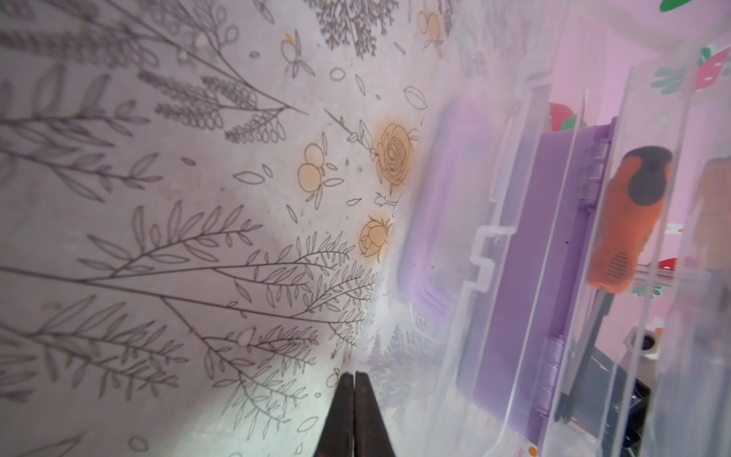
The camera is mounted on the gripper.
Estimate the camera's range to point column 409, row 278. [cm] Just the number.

15.2

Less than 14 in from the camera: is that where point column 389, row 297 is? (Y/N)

Y

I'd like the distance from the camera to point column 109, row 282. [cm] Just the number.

6.0

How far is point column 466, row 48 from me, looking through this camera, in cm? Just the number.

15.9

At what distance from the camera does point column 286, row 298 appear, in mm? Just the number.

95

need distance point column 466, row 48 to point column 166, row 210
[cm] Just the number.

18.3

